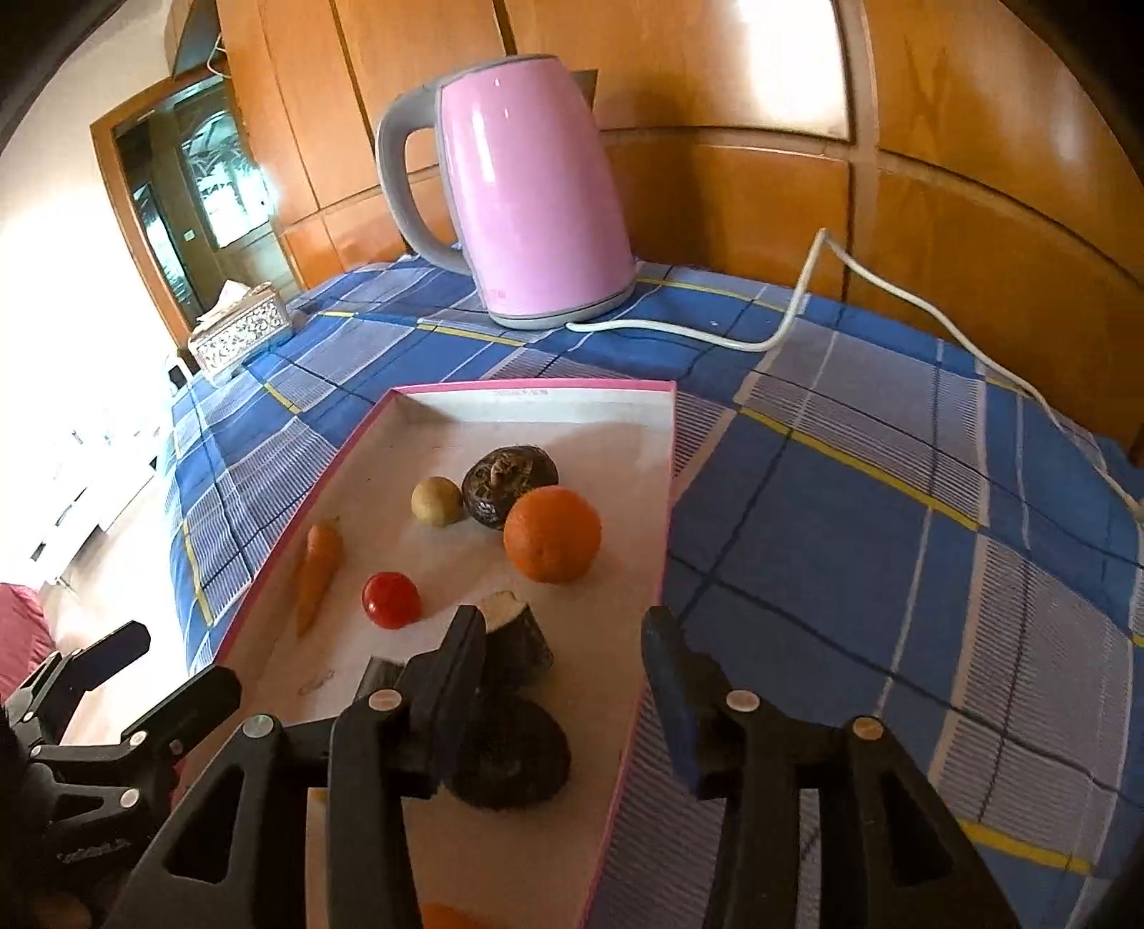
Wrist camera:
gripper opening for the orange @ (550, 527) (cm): 3.7
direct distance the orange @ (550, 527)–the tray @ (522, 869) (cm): 12.8
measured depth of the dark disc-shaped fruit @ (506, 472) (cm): 20.0
